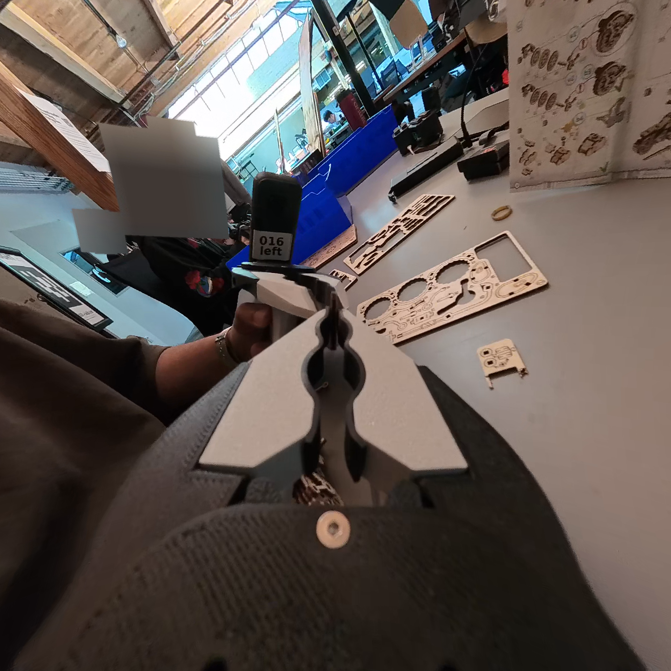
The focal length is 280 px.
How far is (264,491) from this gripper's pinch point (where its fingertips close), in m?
0.106

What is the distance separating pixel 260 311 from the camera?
0.797 ft

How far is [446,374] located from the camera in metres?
0.198

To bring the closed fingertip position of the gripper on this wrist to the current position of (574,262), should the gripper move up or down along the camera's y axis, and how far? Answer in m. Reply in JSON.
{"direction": "up", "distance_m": 0.036}

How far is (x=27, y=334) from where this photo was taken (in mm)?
310

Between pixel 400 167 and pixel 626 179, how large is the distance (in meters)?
0.541

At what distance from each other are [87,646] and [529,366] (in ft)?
0.645

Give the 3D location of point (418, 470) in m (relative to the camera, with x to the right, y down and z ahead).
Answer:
(0.019, 0.030, 0.063)

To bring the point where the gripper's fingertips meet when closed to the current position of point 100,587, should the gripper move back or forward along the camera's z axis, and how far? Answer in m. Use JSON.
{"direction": "back", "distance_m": 0.107}

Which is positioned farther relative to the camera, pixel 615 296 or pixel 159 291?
pixel 159 291

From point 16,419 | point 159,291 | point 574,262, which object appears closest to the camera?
point 574,262

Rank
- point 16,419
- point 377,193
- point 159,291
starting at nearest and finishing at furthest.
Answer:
point 16,419, point 377,193, point 159,291

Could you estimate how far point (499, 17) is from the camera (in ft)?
0.852

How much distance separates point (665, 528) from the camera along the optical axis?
9.8 cm

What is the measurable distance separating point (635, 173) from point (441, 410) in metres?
0.274

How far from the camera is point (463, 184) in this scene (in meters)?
0.395

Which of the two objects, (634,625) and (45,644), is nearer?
(45,644)

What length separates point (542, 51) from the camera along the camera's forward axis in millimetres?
221

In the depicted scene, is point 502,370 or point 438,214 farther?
point 438,214

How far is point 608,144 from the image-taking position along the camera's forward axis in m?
0.214

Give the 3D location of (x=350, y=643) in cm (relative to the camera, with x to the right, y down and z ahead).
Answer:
(0.2, 4.2, 3.8)

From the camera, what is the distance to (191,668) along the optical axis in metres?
0.036

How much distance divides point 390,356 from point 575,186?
279 mm

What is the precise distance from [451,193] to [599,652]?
17.79 inches

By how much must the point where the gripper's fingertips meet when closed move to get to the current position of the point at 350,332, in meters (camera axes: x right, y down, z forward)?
(0.006, 0.013, -0.039)

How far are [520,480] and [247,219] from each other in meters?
1.527

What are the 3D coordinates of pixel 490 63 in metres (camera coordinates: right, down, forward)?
(1.002, -1.761, 1.825)
